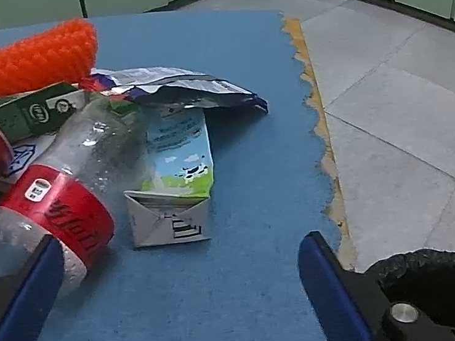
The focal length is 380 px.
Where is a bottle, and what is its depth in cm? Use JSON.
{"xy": [69, 194], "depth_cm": 18.3}
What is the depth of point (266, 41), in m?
0.400
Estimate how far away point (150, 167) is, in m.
0.245
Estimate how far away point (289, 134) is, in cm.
27.4
